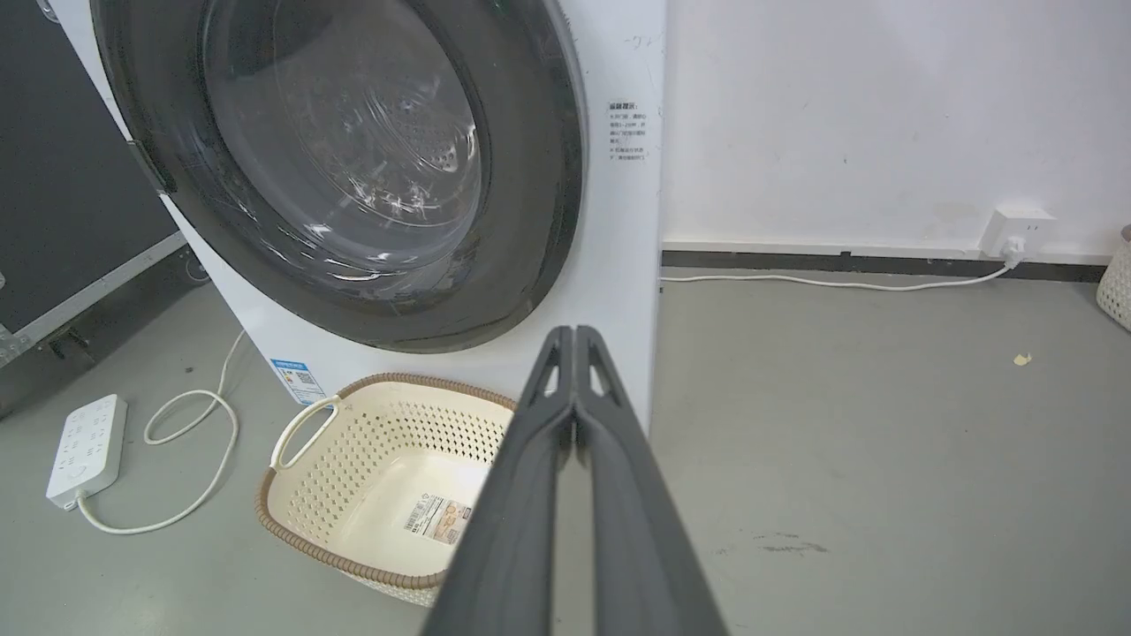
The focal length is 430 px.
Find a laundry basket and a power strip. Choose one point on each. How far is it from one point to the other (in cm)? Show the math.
Laundry basket: pixel (367, 500), depth ≈ 62.8 cm
Power strip: pixel (84, 469), depth ≈ 68.9 cm
Gap across the image ≈ 52.6 cm
Depth gap = 68.9 - 62.8 = 6.1 cm
Total distance = √(gap across the image² + depth gap²) = √(52.6² + 6.1²) = 53.0 cm
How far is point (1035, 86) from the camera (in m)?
0.67
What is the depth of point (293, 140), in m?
0.47
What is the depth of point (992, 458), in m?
0.58
